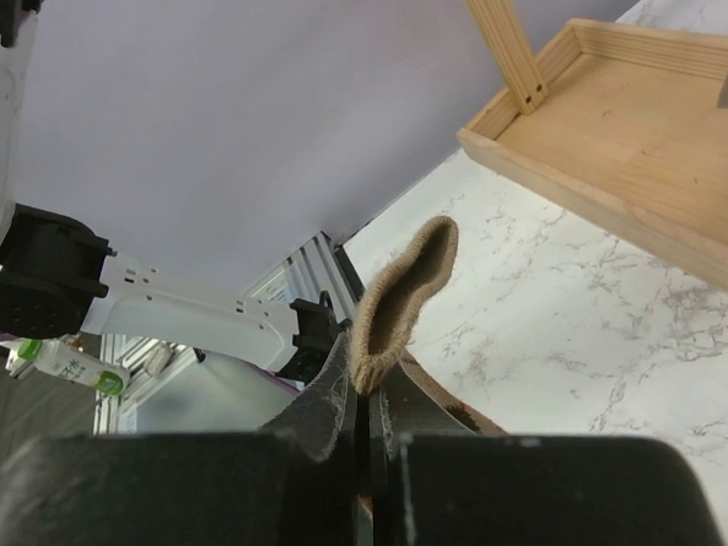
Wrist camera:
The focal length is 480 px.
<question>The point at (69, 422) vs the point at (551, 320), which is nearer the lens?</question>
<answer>Depth-wise, of the point at (69, 422) and the point at (551, 320), the nearer is the point at (551, 320).</answer>
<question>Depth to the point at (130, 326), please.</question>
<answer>From where the picture was taken, the point at (130, 326) is about 0.425 m away.</answer>
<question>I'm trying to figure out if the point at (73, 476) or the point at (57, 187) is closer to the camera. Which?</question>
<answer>Of the point at (73, 476) and the point at (57, 187), the shallower in depth is the point at (73, 476).</answer>
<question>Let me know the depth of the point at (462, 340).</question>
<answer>The scene depth at the point at (462, 340) is 0.572 m.</answer>
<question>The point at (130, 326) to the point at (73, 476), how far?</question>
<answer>The distance of the point at (130, 326) from the point at (73, 476) is about 0.435 m.</answer>
